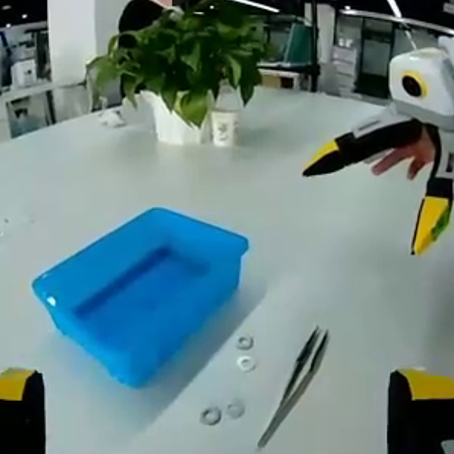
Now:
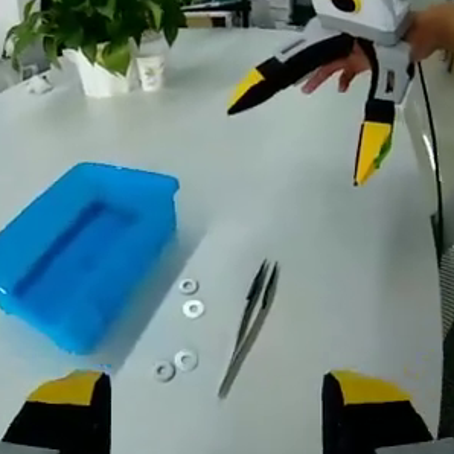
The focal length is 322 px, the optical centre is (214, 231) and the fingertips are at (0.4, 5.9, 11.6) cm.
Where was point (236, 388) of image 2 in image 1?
[276, 439]
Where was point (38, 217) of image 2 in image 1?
[109, 250]
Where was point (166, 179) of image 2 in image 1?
[237, 238]
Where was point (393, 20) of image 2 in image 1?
out of view
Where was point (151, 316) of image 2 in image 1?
[205, 363]
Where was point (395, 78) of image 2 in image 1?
out of view
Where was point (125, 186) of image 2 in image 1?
[196, 238]
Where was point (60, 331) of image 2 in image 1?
[115, 361]
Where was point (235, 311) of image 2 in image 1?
[284, 370]
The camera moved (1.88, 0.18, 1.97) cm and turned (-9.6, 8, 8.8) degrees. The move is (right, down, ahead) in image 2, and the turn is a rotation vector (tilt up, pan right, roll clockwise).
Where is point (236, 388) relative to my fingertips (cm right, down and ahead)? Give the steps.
Match in image 1: (276, 439)
Lens distortion: too large to triangulate
Estimated depth ~ 19.1 cm
Right of the camera ~ 1.4 cm
Down from the camera ~ 10.1 cm
Offset = (right, down, depth) - fingertips = (1.4, 10.1, 19.1) - (0.4, 5.9, 11.6) = (1.0, 4.2, 7.5) cm
Between the fingers? no
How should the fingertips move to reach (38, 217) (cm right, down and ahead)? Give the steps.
Match in image 1: (109, 250)
Lens distortion: too large to triangulate
Estimated depth ~ 26.7 cm
Right of the camera ~ -16.3 cm
Down from the camera ~ -1.4 cm
Offset = (right, down, depth) - fingertips = (-16.3, -1.4, 26.7) - (0.4, 5.9, 11.6) = (-16.7, -7.3, 15.1) cm
Between the fingers? no
